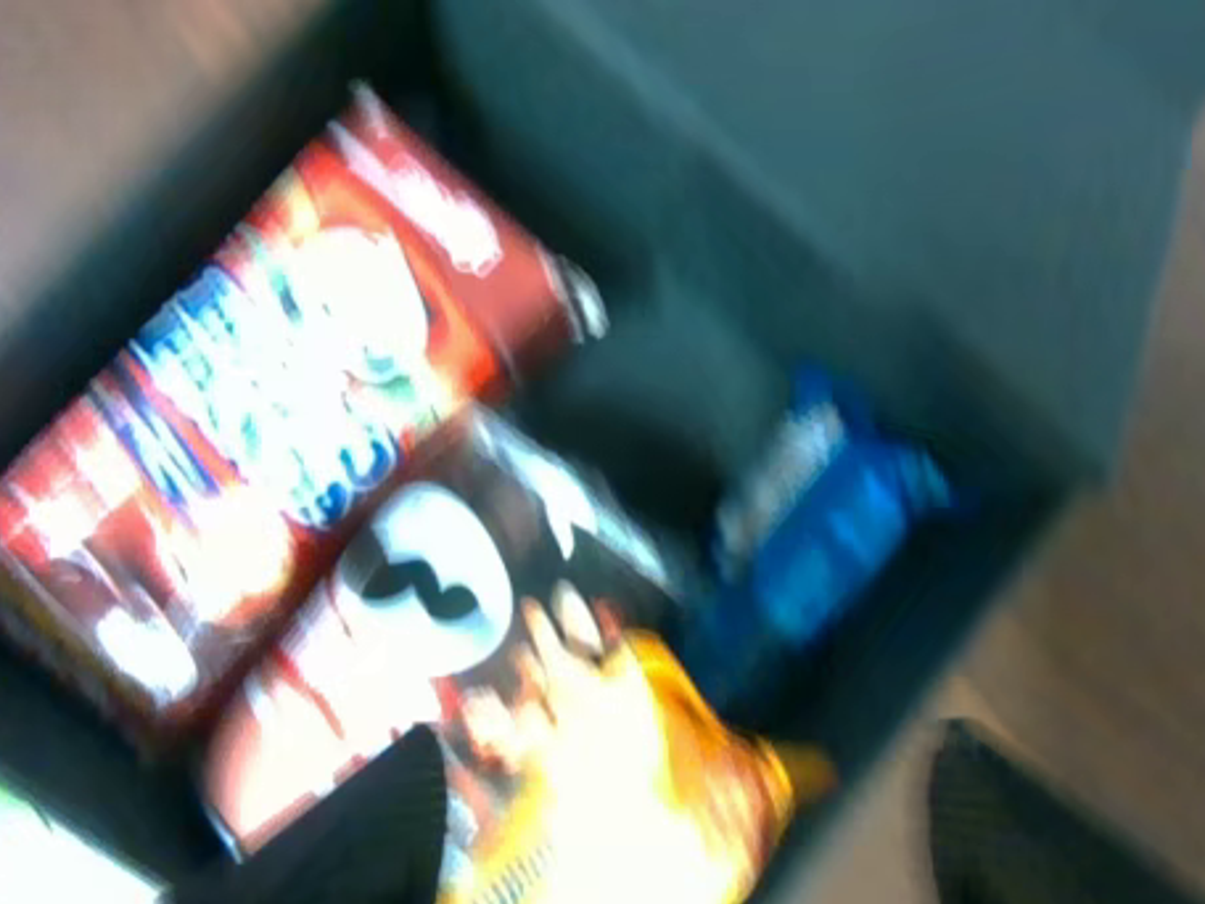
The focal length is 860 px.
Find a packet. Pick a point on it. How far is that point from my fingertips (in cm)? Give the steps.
Where the fingertips would meet: pixel (674, 787), depth: about 9.5 cm
Packet: pixel (376, 305), depth: about 18.9 cm
Forward = object depth - fingertip depth = 18.9 - 9.5 = 9.4 cm
Right of the fingertips: about -6.6 cm
Down from the fingertips: about -7.2 cm
Distance = sqrt(forward^2 + right^2 + down^2) = sqrt(9.4^2 + (-6.6)^2 + (-7.2)^2) = 13.6 cm
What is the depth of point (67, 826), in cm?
15.6
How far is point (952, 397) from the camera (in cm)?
20.5
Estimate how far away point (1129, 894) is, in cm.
6.2
